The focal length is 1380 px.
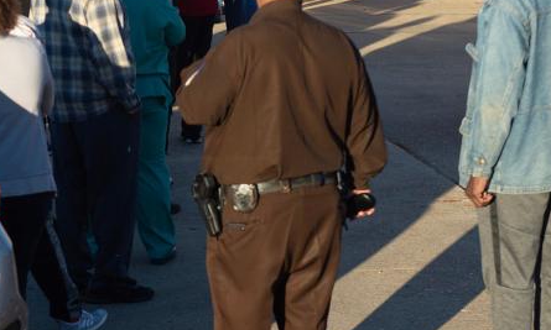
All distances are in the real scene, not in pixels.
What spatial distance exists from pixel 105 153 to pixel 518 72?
2282mm

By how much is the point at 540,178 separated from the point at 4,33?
2.13 meters

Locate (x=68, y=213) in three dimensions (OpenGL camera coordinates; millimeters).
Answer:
(-1018, -239, -6763)

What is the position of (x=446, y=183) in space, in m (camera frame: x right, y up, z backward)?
(1.13, -0.12, -9.33)

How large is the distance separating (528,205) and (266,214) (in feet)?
3.51

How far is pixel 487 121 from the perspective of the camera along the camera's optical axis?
514cm

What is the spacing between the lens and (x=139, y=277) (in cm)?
729

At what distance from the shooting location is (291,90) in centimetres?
478

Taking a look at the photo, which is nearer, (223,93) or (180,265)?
(223,93)

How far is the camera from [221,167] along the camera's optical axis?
191 inches

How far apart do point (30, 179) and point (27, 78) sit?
41cm

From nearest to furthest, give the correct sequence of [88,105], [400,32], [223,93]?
[223,93]
[88,105]
[400,32]

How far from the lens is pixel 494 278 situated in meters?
5.45

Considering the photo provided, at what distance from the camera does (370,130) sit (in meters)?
5.02

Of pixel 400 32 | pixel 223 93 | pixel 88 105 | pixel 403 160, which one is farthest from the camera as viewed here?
pixel 400 32

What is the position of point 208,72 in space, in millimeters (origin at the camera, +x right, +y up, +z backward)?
(-233, 324, -4806)

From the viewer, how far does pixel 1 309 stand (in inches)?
180

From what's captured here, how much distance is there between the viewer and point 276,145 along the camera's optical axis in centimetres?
477

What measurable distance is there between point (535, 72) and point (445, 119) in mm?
6218

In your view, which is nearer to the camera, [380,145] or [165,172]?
[380,145]

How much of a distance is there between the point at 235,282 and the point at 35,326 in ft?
6.43

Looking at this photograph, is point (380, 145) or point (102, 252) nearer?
point (380, 145)

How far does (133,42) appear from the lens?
22.9 ft
